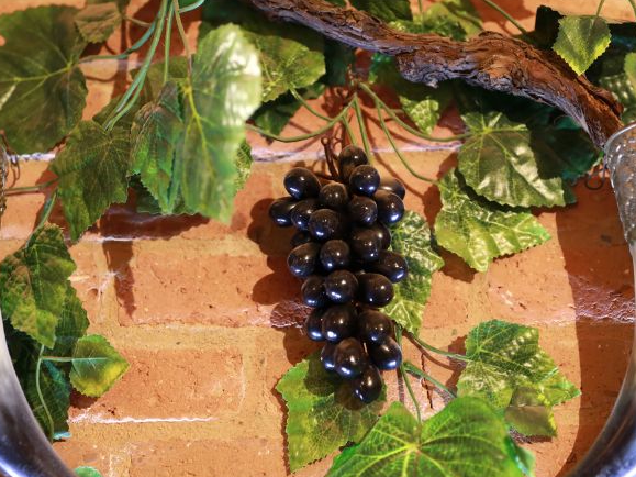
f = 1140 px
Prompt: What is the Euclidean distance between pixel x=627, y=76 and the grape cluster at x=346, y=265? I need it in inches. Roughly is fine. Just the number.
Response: 12

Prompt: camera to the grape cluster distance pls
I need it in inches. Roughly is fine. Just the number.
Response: 35

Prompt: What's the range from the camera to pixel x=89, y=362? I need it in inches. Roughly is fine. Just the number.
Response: 36

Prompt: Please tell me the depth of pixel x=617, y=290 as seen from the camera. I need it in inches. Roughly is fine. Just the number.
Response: 38

